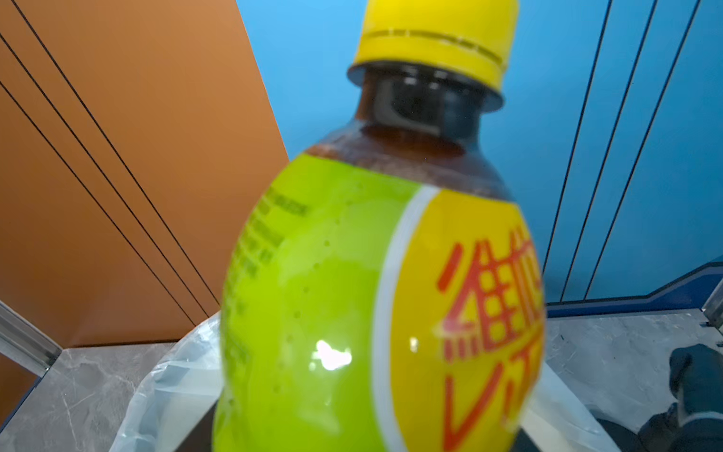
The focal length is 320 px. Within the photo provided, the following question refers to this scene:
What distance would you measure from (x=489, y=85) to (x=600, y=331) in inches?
22.62

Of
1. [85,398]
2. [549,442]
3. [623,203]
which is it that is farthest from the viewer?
[85,398]

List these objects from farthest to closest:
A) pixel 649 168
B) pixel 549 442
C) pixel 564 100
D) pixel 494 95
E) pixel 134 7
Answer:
pixel 649 168, pixel 564 100, pixel 134 7, pixel 549 442, pixel 494 95

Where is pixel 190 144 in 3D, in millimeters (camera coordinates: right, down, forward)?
(-198, -89, 364)

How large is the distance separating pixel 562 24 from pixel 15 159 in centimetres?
62.0

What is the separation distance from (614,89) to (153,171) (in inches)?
20.38

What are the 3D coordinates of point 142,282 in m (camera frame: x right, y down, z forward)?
(-0.358, 0.084, 0.525)

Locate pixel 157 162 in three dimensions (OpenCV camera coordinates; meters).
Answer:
(-0.247, -0.072, 0.382)

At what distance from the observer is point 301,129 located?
0.349m

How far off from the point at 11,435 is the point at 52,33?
0.618 m

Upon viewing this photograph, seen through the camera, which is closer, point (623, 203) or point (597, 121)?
point (597, 121)

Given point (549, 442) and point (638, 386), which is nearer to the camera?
point (549, 442)

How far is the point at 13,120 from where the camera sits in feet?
1.152

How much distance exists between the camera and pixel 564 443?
6.76 inches

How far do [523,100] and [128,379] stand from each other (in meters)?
0.728

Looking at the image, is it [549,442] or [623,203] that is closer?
[549,442]

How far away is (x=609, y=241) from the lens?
1.450 ft

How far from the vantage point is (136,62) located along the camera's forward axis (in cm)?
30.8

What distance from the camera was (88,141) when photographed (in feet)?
1.199

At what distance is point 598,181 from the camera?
0.381 meters

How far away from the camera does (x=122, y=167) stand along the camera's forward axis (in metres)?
0.387

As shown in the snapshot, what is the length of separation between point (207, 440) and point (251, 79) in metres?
0.315

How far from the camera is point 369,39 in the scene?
0.214ft
